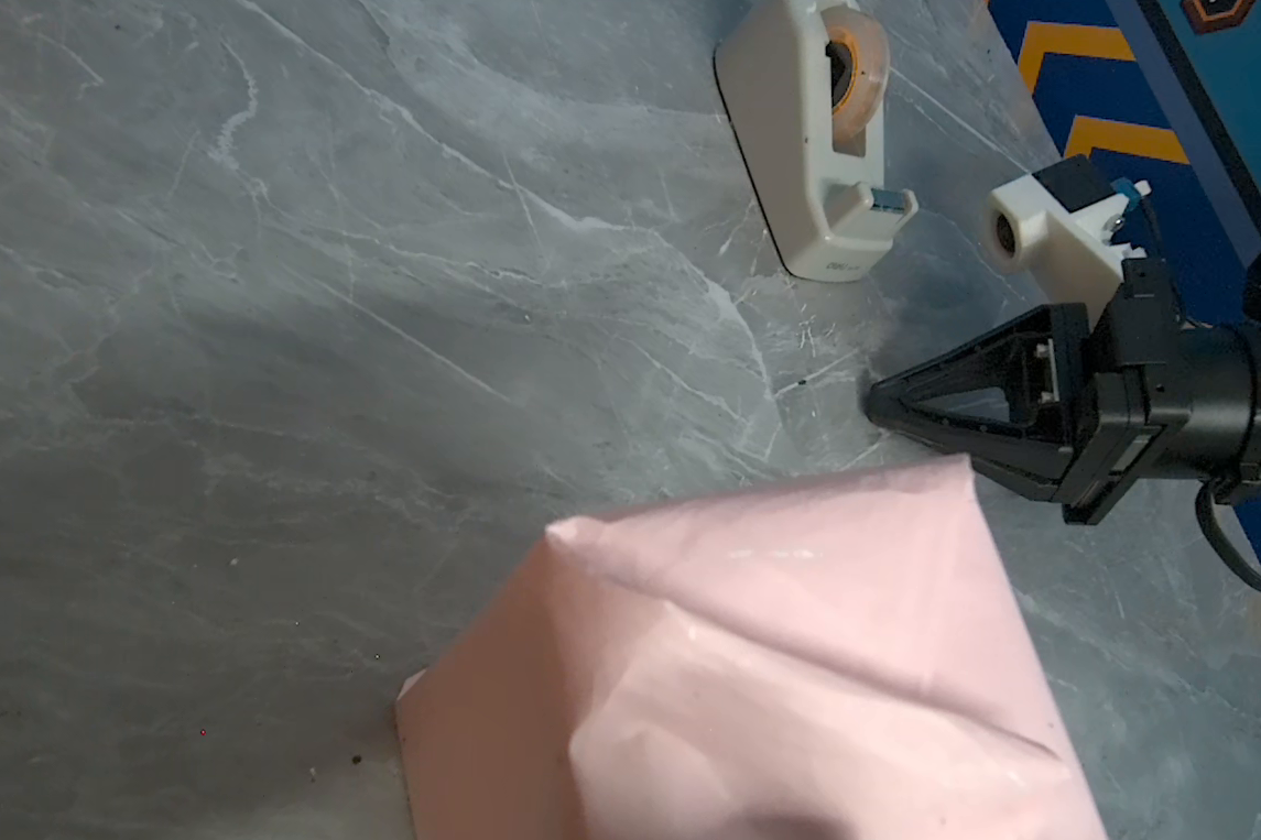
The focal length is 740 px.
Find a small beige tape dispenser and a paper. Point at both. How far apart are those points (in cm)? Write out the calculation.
Small beige tape dispenser: at (805, 57), depth ≈ 31.2 cm
Paper: at (746, 686), depth ≈ 9.2 cm
Difference in the image plane ≈ 19.6 cm
Depth difference = 31.2 − 9.2 = 22.0 cm
Total distance = √(difference in the image plane² + depth difference²) = √(19.6² + 22.0²) = 29.5 cm
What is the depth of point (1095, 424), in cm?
26.4
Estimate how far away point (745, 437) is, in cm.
28.8
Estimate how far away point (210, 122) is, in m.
0.217
